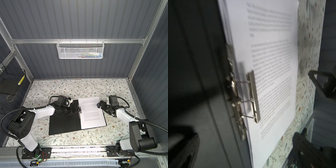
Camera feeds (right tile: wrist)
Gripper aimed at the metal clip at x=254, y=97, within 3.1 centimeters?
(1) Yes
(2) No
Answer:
1
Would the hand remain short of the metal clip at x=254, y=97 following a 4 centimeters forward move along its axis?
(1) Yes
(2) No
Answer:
1
